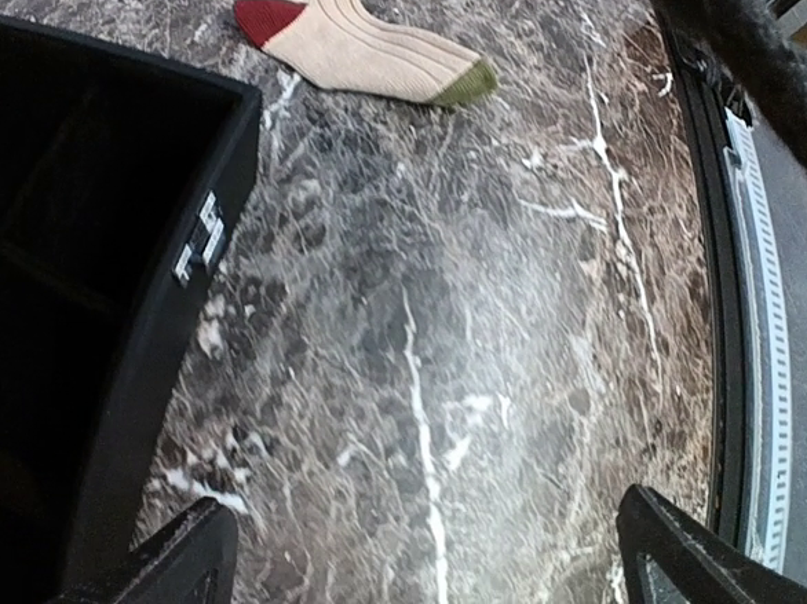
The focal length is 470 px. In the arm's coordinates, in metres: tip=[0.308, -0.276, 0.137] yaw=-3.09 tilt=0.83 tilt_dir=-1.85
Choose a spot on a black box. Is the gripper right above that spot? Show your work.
Black box: pixel (121, 149)
Spot straight below the gripper: (340, 482)
Error right in the image ≈ -0.112 m
Error up in the image ≈ 0.134 m
Image right, in the arm's axes = (cos(yaw), sin(yaw)) = (cos(-3.09), sin(-3.09)) = (-0.999, -0.052)
Image up, in the arm's axes = (-sin(yaw), cos(yaw)) = (0.052, -0.999)
Move = error right * image right + error up * image up = -0.112 * (-0.999, -0.052) + 0.134 * (0.052, -0.999) = (0.119, -0.128) m
New position = tip + move = (0.308, -0.276) + (0.119, -0.128) = (0.427, -0.404) m
Distance to move = sqrt(0.119^2 + (-0.128)^2) = 0.175 m
Lined up (within 0.02 m)? 0.175 >= 0.02, so no
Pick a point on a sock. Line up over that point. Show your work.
Sock: pixel (299, 8)
Spot straight below the gripper: (340, 482)
Error right in the image ≈ -0.045 m
Error up in the image ≈ 0.276 m
Image right, in the arm's axes = (cos(yaw), sin(yaw)) = (cos(-3.09), sin(-3.09)) = (-0.999, -0.052)
Image up, in the arm's axes = (-sin(yaw), cos(yaw)) = (0.052, -0.999)
Move = error right * image right + error up * image up = -0.045 * (-0.999, -0.052) + 0.276 * (0.052, -0.999) = (0.059, -0.273) m
New position = tip + move = (0.308, -0.276) + (0.059, -0.273) = (0.367, -0.549) m
Distance to move = sqrt(0.059^2 + (-0.273)^2) = 0.279 m
Lined up before the move (within 0.02 m)? 0.279 >= 0.02, so no
